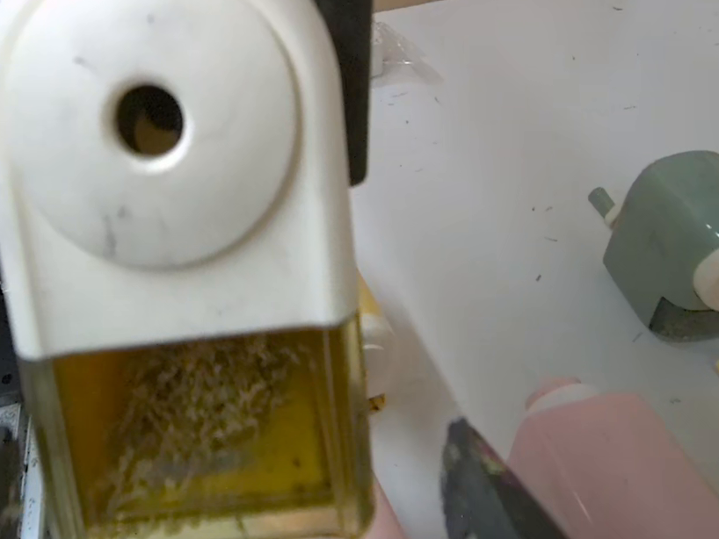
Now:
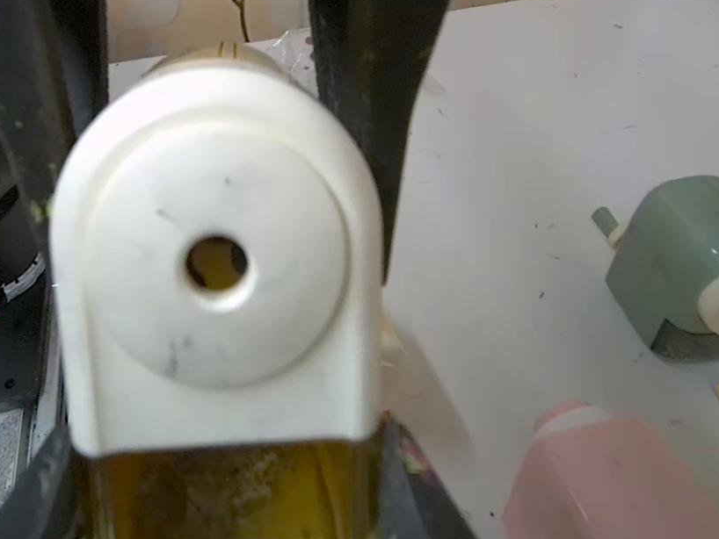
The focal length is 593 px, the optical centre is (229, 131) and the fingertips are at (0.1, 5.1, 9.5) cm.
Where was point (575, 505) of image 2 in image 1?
[564, 479]
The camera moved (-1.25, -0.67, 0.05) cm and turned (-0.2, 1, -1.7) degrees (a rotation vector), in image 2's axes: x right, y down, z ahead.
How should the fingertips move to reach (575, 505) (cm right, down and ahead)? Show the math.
In image 1: (564, 479)
Lens distortion: small
Without the rotation = (564, 479) rotated by (0.2, -1, 1.7) degrees = (540, 482)
Disparity in x = 540 − 575 = -35 px
Pixels from centre = 540 − 229 = 311 px
Depth = (focal length × move right − pixels from centre × move ahead) ÷ disparity = (593 × (-1.25) − 311 × 0.05) ÷ (-35) = (-741.25 − 15.55) ÷ (-35) = -756.8 ÷ (-35) = 21.6 cm
Right of the camera ≈ 12.6 cm
Down from the camera ≈ 12.8 cm
From the fingertips = (right, down, depth) − fingertips = (12.6, 12.8, 21.6) − (0.1, 5.1, 9.5) = (12.5, 7.7, 12.1) cm
Would closing now pinch that exact spot? no
